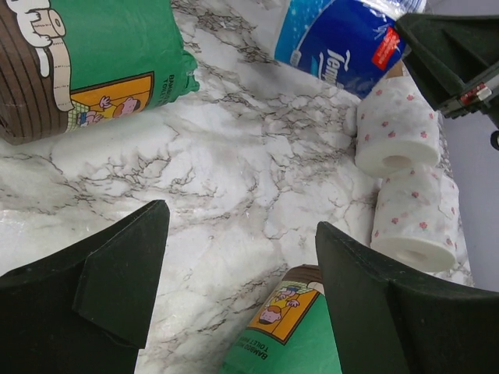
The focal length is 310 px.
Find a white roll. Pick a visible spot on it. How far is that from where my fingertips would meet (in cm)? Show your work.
Where the fingertips would meet: at (238, 229), depth ≈ 14.9 cm
White roll: at (398, 124), depth ≈ 40.8 cm
Forward = object depth - fingertip depth = 40.8 - 14.9 = 25.9 cm
Right of the fingertips ≈ 20.3 cm
Down from the fingertips ≈ -10.8 cm
Straight-line distance = sqrt(forward^2 + right^2 + down^2) = sqrt(25.9^2 + 20.3^2 + (-10.8)^2) = 34.6 cm
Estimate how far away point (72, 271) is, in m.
0.08
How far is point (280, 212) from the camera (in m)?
0.36
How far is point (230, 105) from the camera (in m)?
0.34
